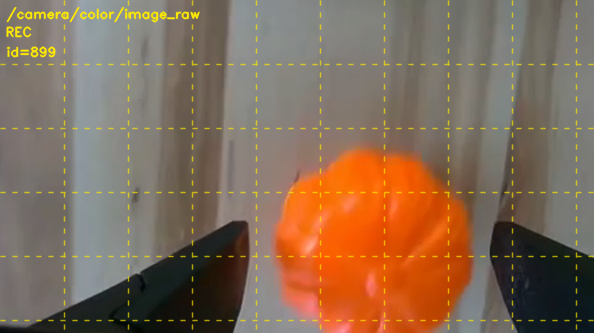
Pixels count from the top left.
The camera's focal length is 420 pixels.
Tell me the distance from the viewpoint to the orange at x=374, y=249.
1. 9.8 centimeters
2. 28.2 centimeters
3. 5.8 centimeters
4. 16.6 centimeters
1
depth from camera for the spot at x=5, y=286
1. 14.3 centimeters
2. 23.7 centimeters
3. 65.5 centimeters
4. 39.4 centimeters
1
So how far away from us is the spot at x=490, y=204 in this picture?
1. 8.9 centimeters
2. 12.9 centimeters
2
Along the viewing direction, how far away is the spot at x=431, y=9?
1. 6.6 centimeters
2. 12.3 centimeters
2
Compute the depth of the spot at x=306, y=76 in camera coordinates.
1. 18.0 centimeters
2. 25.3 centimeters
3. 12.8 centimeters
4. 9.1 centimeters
3
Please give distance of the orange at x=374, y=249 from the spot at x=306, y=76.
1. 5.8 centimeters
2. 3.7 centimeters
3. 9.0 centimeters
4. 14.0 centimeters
1
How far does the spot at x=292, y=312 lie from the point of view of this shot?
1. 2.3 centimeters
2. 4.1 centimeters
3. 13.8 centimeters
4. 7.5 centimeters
3
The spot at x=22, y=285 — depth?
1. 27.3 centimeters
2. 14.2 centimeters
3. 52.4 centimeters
2
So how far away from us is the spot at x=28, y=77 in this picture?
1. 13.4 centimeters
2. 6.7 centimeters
1
